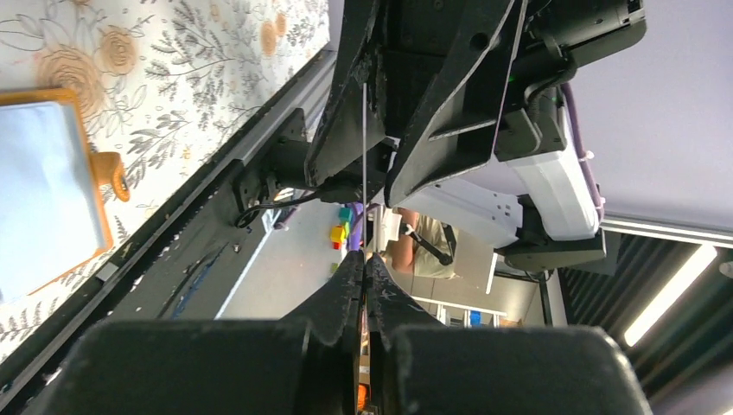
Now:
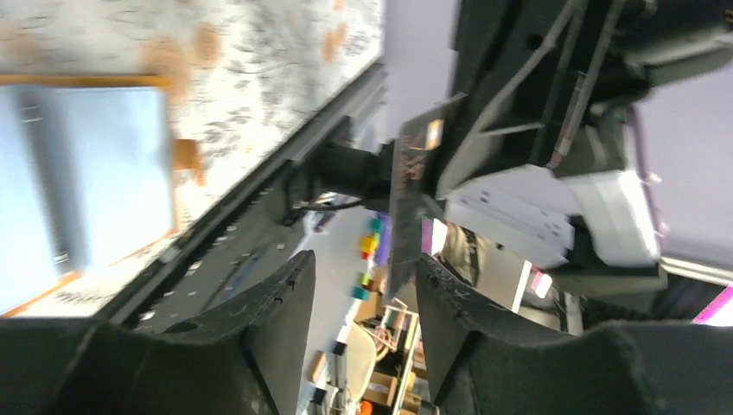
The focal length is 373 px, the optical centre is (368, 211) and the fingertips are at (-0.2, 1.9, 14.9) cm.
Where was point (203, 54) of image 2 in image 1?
[116, 60]
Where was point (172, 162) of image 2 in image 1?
[93, 178]
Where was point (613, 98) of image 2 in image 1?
[543, 80]
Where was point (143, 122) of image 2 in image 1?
[41, 140]
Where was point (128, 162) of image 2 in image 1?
[32, 185]
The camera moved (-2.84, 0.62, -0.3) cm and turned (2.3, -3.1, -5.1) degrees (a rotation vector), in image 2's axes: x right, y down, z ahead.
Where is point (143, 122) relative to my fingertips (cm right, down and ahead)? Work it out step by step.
In image 1: (41, 140)
Lens distortion: small
Corrected for the turn = (41, 140) rotated by (-2.3, 3.1, 5.1) degrees = (84, 132)
Shift in x = 84 - 143 = -59 px
Pixels from centre = 84 - 368 = -284 px
Depth = (focal length × move right - pixels from centre × move ahead) / shift = (373 × (-2.84) - (-284) × (-0.3)) / (-59) = (-1059.32 - 85.2) / (-59) = -1144.52 / (-59) = 19.4 cm
Right of the camera = (x - centre x) × depth / focal length = (143 - 368) × 19.4 / 373 = -11.7 cm
Down from the camera = (y - centre y) × depth / focal length = (122 - 211) × 19.4 / 373 = -4.6 cm
Offset = (right, down, depth) - fingertips = (-11.7, -4.6, 19.4) - (-0.2, 1.9, 14.9) = (-11.5, -6.5, 4.5) cm
Between the fingers? no
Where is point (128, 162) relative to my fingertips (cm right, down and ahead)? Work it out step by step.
In image 1: (32, 185)
Lens distortion: small
Corrected for the turn = (32, 185) rotated by (-2.3, 3.1, 5.1) degrees = (71, 173)
Shift in x = 71 - 128 = -57 px
Pixels from centre = 71 - 368 = -297 px
Depth = (focal length × move right - pixels from centre × move ahead) / shift = (373 × (-2.84) - (-297) × (-0.3)) / (-57) = (-1059.32 - 89.1) / (-57) = -1148.42 / (-57) = 20.1 cm
Right of the camera ≈ -13.1 cm
Down from the camera ≈ -2.7 cm
Offset = (right, down, depth) - fingertips = (-13.1, -2.7, 20.1) - (-0.2, 1.9, 14.9) = (-12.9, -4.6, 5.2) cm
Between the fingers? no
